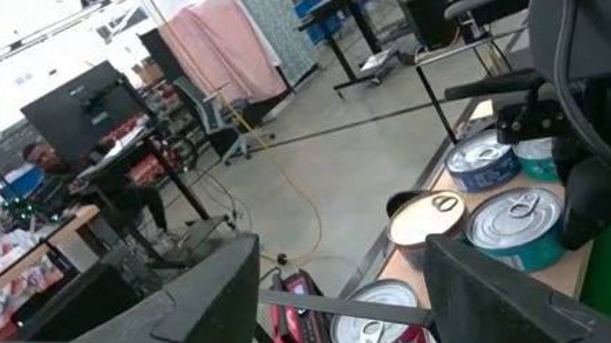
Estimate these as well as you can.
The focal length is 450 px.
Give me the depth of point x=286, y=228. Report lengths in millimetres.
Approx. 2921 mm
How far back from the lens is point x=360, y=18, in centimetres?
Approx. 457.4 cm
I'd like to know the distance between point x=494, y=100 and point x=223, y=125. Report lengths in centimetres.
Approx. 447.4 cm
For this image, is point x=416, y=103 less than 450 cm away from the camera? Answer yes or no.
Yes
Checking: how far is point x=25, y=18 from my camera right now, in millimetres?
Approx. 4436 mm
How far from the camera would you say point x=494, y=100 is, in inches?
Approx. 12.9 in
